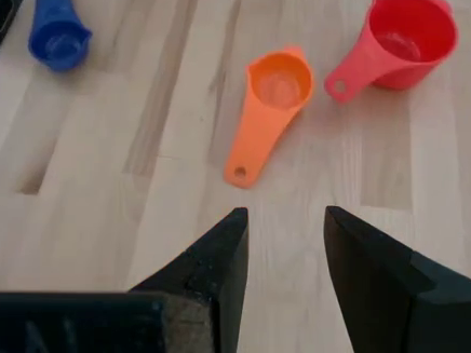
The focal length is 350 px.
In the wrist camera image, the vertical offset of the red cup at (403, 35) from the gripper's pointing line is 5.2 centimeters up.
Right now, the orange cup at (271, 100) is 23.8 centimeters from the gripper tips.
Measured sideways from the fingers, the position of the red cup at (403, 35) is 14.8 centimeters right.
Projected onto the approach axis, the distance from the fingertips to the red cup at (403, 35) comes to 29.1 centimeters.
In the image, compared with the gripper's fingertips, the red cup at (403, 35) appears higher.
